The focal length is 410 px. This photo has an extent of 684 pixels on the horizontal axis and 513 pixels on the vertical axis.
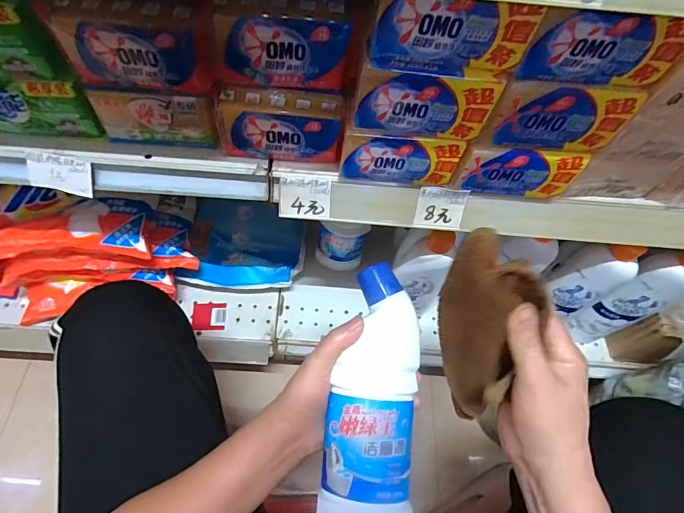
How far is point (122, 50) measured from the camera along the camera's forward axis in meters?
0.32

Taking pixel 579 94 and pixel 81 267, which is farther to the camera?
pixel 81 267

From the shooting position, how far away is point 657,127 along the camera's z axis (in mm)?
348

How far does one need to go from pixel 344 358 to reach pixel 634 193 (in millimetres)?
341

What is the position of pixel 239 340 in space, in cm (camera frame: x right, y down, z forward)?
(-17.0, 13.8, 65.6)

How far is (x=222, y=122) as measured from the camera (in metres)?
0.37

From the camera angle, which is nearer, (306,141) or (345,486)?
(345,486)

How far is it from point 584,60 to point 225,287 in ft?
1.81

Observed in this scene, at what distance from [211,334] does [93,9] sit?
0.47 meters

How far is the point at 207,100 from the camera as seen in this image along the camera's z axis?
358 mm

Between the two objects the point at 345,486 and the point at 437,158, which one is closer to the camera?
the point at 345,486

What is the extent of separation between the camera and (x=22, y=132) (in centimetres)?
38.6

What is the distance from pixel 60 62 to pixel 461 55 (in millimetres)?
324

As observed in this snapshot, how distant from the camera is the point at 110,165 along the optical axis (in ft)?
1.31

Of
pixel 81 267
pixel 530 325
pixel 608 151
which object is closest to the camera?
pixel 530 325

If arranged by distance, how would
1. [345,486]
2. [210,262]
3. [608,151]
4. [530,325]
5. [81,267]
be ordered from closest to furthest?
[530,325] → [345,486] → [608,151] → [81,267] → [210,262]

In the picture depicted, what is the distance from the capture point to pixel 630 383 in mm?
642

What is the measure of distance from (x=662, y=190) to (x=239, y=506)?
491 millimetres

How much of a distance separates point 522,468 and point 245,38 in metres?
0.39

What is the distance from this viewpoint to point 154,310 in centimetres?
42.9

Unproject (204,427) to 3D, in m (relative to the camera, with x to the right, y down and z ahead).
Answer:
(-0.156, 0.193, 0.451)

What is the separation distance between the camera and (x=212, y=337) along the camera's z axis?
2.126 ft

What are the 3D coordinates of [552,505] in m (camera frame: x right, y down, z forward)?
(0.142, 0.170, 0.285)
